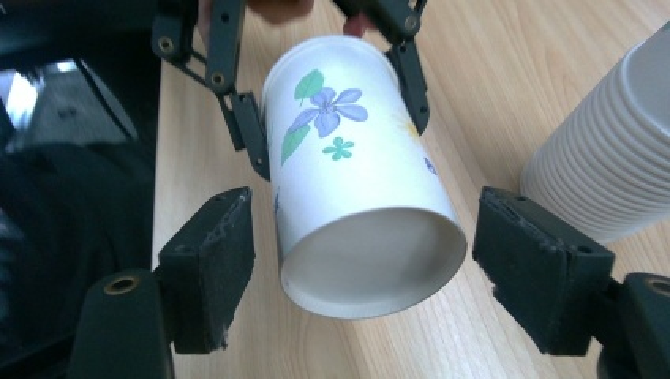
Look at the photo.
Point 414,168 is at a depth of 101 millimetres.
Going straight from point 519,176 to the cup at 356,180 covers 193 millimetres.
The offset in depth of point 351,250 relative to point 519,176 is -138 millimetres.
